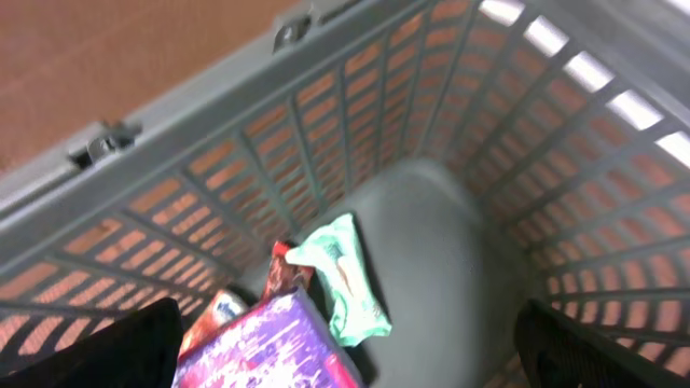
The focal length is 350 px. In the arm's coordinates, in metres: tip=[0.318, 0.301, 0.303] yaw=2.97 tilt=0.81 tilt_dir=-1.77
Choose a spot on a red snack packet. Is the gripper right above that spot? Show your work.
Red snack packet: pixel (288, 275)
Spot straight below the gripper: (338, 323)
Gap right in the image ≈ -0.051 m
Gap up in the image ≈ 0.045 m
Image right, in the arm's axes = (cos(yaw), sin(yaw)) = (cos(2.97), sin(2.97)) = (-0.985, 0.171)
Image up, in the arm's axes = (-sin(yaw), cos(yaw)) = (-0.171, -0.985)
Move = gap right × image right + gap up × image up = -0.051 × (-0.985, 0.171) + 0.045 × (-0.171, -0.985) = (0.043, -0.053) m
Goal = tip + move = (0.318, 0.301) + (0.043, -0.053) = (0.361, 0.248) m
Distance to move = √(0.043² + (-0.053)²) = 0.068 m
Lined up (within 0.02 m)? 0.068 ≥ 0.02, so no
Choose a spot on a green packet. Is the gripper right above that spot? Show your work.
Green packet: pixel (329, 252)
Spot straight below the gripper: (338, 323)
Gap right in the image ≈ -0.010 m
Gap up in the image ≈ 0.066 m
Image right, in the arm's axes = (cos(yaw), sin(yaw)) = (cos(2.97), sin(2.97)) = (-0.985, 0.171)
Image up, in the arm's axes = (-sin(yaw), cos(yaw)) = (-0.171, -0.985)
Move = gap right × image right + gap up × image up = -0.010 × (-0.985, 0.171) + 0.066 × (-0.171, -0.985) = (-0.001, -0.067) m
Goal = tip + move = (0.318, 0.301) + (-0.001, -0.067) = (0.317, 0.234) m
Distance to move = √((-0.001)² + (-0.067)²) = 0.067 m
Lined up (within 0.02 m)? 0.067 ≥ 0.02, so no
